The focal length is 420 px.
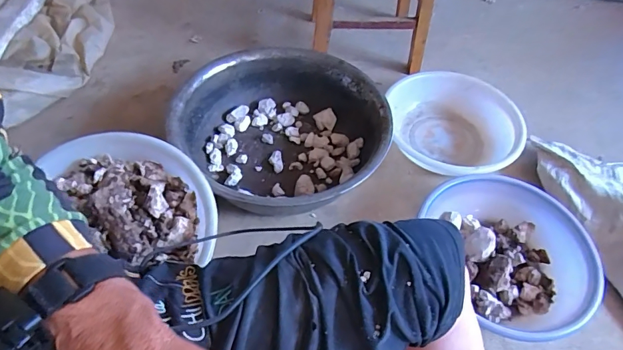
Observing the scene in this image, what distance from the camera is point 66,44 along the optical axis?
1.077m

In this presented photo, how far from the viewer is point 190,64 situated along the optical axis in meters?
1.141

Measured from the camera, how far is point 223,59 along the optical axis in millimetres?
960

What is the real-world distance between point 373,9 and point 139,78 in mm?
744

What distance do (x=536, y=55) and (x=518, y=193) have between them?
1.952 ft

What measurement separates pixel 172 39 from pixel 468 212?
0.942 m

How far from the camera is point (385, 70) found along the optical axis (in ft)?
3.717

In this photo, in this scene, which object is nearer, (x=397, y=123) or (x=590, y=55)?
(x=397, y=123)

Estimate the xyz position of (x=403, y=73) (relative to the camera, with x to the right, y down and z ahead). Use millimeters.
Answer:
(247, -274, 1126)

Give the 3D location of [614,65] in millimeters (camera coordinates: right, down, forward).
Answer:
(846, -306, 1168)

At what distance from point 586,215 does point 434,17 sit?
0.786 m

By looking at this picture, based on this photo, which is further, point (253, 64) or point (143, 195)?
point (253, 64)

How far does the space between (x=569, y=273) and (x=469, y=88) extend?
479 millimetres

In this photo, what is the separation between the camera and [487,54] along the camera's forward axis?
4.056ft

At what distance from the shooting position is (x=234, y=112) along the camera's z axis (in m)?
0.982

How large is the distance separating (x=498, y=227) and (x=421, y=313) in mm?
538

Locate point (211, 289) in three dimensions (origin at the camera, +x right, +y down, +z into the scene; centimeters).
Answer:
(-8.7, 9.9, 36.3)

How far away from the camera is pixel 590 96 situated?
1100 mm

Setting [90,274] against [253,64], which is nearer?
[90,274]

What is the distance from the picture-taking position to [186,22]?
1255 mm

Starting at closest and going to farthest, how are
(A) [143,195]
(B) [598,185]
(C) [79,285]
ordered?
1. (C) [79,285]
2. (A) [143,195]
3. (B) [598,185]

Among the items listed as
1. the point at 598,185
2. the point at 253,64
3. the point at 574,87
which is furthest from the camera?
the point at 574,87

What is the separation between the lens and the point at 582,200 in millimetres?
835
